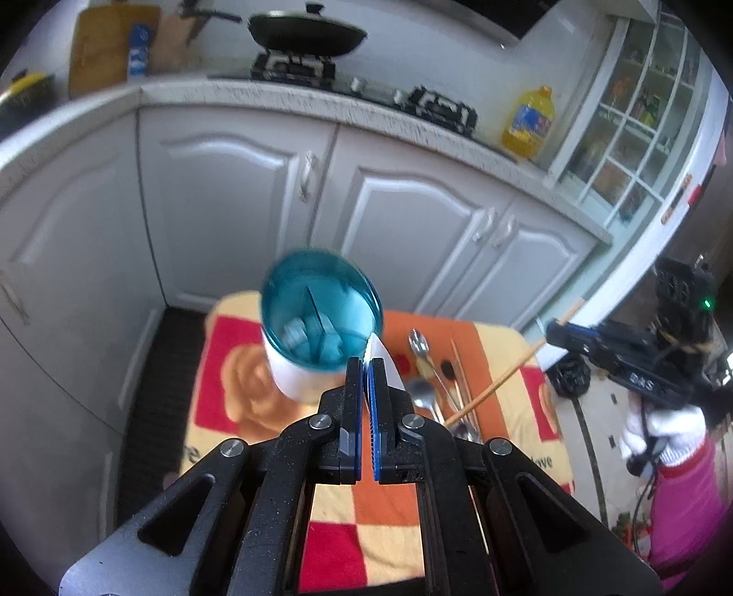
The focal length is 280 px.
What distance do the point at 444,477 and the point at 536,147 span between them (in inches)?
48.94

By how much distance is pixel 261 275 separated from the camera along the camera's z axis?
74.4 cm

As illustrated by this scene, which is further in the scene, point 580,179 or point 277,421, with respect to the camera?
point 580,179

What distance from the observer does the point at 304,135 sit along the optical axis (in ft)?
1.562

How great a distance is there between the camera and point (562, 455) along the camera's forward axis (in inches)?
13.98

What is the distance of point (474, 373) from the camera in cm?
43.1

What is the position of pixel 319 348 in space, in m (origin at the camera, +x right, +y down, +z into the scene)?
(-0.046, 0.052, 0.299)

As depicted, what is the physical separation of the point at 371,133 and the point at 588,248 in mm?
806

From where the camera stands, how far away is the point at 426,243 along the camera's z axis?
2.300 feet

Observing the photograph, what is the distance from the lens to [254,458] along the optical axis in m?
0.067

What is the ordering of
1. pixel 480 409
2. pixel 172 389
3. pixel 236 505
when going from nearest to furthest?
pixel 236 505 → pixel 480 409 → pixel 172 389

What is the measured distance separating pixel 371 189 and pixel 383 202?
0.044 meters

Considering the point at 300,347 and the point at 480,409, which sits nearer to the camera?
the point at 300,347

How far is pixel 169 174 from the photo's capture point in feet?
1.600

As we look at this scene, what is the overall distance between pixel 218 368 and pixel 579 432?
1602mm

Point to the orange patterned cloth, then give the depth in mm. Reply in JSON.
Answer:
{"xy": [403, 518], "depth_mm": 251}

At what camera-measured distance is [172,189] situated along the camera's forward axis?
0.517 meters

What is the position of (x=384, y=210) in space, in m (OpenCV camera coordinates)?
(0.051, -0.205, 0.622)

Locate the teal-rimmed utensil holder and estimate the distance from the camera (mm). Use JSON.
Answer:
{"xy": [321, 321], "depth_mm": 316}
